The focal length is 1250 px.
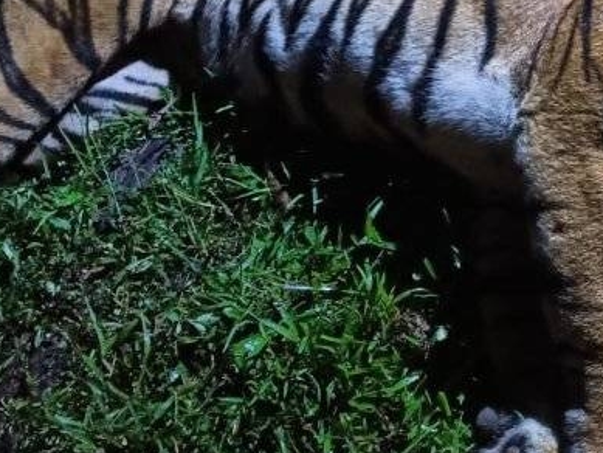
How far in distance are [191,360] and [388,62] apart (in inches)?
20.6

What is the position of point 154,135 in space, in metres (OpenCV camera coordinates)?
(-0.22, -0.14, 1.93)

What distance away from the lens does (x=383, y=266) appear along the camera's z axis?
1834 mm

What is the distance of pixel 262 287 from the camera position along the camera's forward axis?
6.12 feet

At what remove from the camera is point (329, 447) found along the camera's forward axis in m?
1.83

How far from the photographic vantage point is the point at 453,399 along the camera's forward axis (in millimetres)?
1795

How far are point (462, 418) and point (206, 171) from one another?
527mm

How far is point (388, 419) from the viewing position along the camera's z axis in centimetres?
182

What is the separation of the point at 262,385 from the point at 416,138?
421mm

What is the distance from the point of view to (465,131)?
1789mm

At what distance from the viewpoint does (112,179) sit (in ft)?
6.34

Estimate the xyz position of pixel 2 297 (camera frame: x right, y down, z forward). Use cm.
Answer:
(-44, 10, 195)

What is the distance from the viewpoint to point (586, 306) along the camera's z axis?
1.69 metres

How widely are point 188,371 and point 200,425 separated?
80mm

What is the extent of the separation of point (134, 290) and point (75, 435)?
221 mm

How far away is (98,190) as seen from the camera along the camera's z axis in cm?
194

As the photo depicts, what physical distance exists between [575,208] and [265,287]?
47cm

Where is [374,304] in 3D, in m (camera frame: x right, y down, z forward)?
(0.11, 0.11, 1.83)
